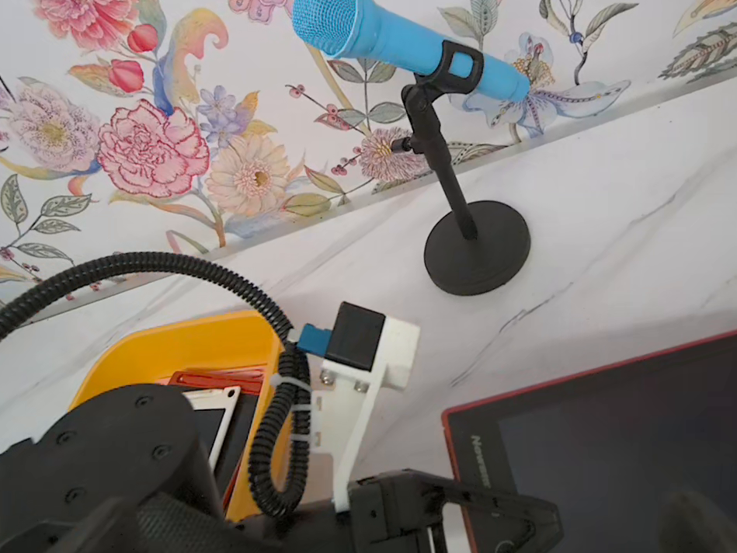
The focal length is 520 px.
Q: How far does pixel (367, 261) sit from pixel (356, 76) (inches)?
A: ~7.9 inches
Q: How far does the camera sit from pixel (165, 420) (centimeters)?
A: ~19.6 centimeters
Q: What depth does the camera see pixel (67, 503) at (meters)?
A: ~0.174 meters
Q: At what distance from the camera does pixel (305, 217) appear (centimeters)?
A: ~74.3 centimeters
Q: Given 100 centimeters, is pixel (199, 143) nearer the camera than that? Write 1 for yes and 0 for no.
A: 1
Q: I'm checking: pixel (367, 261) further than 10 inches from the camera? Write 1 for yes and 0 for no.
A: 1
